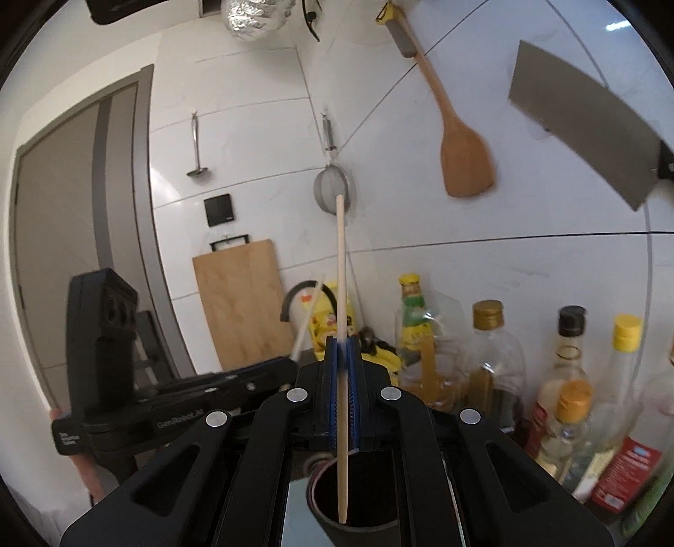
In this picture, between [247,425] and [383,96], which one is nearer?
[247,425]

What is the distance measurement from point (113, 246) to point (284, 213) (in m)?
0.618

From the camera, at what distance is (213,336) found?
0.716 metres

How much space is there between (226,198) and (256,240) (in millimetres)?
167

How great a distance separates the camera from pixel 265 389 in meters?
0.155

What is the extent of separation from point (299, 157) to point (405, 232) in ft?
1.620

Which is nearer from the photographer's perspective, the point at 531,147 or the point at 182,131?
the point at 531,147

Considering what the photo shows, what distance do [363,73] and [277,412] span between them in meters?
0.613

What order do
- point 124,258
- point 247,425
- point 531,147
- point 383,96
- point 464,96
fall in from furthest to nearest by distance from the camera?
point 124,258, point 383,96, point 464,96, point 531,147, point 247,425

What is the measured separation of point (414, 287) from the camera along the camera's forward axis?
0.442 metres

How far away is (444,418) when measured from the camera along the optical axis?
0.071m

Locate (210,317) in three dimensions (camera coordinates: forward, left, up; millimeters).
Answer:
(711, 379, -113)

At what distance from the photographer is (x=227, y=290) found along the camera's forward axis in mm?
723

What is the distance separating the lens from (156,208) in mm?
660

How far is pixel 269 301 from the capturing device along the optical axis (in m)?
0.762

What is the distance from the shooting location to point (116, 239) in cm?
63.3

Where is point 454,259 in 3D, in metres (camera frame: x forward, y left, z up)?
(0.380, -0.187, 0.032)
